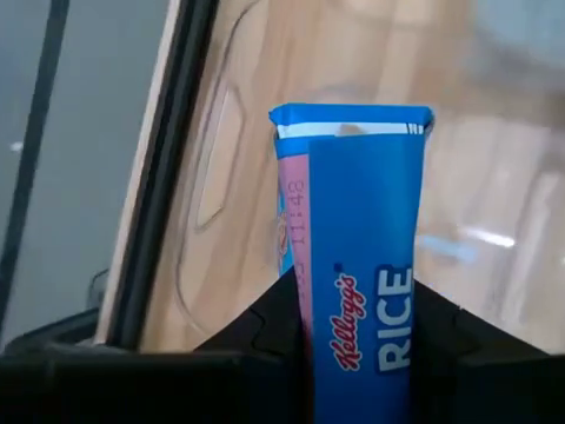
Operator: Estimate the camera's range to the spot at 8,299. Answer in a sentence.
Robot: The estimated depth of the spot at 8,299 from the camera is 139.0 cm.
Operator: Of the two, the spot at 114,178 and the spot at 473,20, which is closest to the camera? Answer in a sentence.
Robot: In the depth comparison of the spot at 114,178 and the spot at 473,20, the closer one is the spot at 473,20.
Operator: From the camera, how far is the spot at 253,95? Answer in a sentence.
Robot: Measured from the camera, the spot at 253,95 is 28.3 cm away.
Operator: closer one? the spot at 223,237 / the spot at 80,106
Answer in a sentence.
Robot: Looking at the spot at 223,237 and the spot at 80,106, the camera sits closer to the spot at 223,237.
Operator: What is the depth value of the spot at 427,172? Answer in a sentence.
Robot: Along the camera's viewing axis, the spot at 427,172 is 25.3 cm out.
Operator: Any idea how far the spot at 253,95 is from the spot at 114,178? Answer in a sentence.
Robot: From the spot at 253,95 to the spot at 114,178 it is 112.2 cm.
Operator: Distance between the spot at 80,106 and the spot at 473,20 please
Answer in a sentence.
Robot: The spot at 80,106 and the spot at 473,20 are 134.2 cm apart.
